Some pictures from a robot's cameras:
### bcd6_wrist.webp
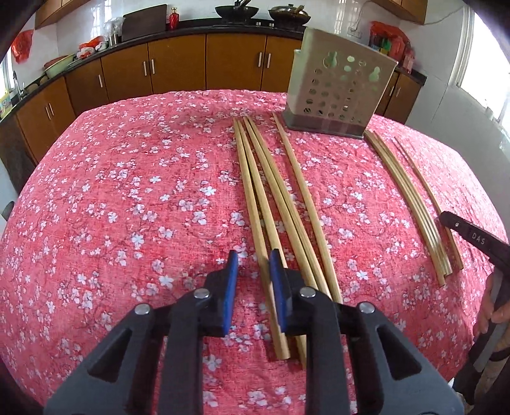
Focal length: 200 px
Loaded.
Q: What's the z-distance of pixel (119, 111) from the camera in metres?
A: About 0.265 m
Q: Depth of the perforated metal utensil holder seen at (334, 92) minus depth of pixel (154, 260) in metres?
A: About 0.079 m
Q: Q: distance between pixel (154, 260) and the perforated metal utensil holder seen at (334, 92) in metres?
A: About 0.268 m
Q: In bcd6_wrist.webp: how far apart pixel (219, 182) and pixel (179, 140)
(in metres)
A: About 0.091 m
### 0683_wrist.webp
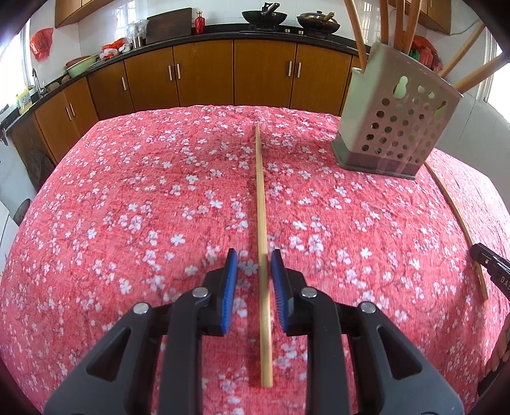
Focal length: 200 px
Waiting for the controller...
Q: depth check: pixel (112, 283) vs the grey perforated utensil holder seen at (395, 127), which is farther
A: The grey perforated utensil holder seen at (395, 127)
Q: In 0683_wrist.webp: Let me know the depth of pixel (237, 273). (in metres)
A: About 0.125 m
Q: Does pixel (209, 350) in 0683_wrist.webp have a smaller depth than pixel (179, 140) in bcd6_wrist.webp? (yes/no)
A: Yes
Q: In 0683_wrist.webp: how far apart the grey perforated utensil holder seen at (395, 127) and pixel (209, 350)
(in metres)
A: About 0.250 m
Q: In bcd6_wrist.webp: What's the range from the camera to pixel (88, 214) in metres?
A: About 0.139 m
